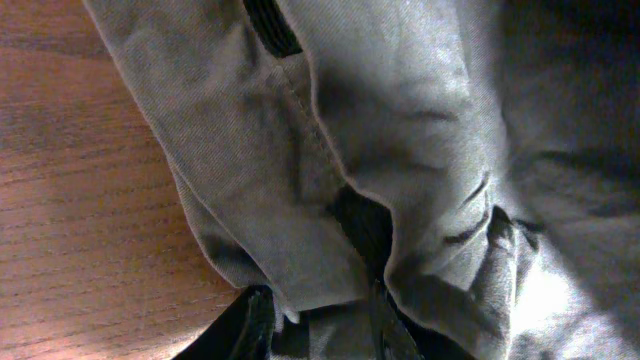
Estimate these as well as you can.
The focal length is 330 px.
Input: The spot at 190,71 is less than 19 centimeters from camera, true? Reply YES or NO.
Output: YES
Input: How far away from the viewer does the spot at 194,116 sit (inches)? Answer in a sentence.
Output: The range from the camera to the spot at 194,116 is 3.2 inches.
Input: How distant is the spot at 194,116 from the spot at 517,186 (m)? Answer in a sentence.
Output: The distance from the spot at 517,186 to the spot at 194,116 is 0.116 meters.
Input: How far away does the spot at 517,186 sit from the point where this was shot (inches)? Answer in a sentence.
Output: The spot at 517,186 appears at a camera distance of 4.8 inches.
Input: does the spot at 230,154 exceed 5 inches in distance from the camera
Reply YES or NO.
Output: NO
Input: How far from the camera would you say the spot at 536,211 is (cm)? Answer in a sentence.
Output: From the lens, the spot at 536,211 is about 12.7 centimeters away.
